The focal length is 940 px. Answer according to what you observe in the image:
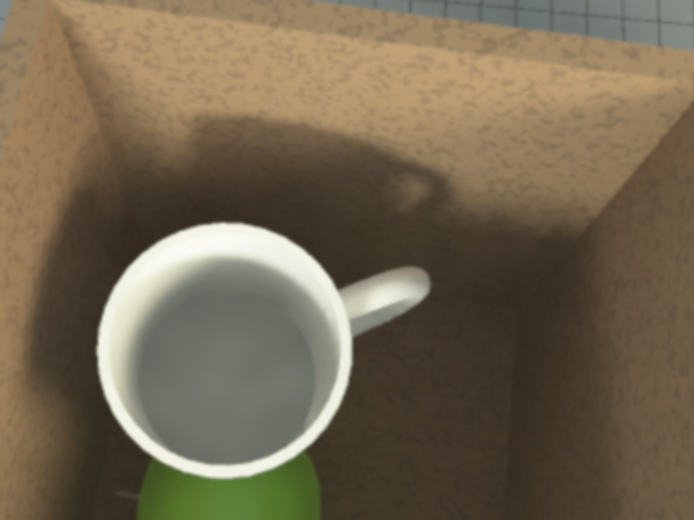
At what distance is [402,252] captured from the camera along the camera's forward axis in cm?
40.9

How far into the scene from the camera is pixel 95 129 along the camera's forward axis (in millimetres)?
325

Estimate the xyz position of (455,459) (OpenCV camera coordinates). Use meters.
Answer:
(0.048, 0.090, 0.438)

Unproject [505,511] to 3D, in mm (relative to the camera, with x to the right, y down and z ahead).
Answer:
(69, 110, 429)

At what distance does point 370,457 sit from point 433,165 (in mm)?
165

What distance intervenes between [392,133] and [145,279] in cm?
9.2

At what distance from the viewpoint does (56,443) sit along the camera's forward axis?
0.34 metres

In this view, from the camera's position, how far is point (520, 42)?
25.9 centimetres

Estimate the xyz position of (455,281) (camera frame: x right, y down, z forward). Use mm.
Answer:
(49, 10, 436)

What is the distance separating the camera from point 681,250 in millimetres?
260

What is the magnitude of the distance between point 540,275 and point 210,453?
0.16 meters

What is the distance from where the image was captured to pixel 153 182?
373 millimetres

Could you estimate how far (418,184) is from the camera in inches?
13.45

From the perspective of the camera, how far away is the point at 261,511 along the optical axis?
35.1 centimetres

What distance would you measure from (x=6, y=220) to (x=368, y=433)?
23.2 cm

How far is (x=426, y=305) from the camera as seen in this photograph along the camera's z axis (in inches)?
18.12
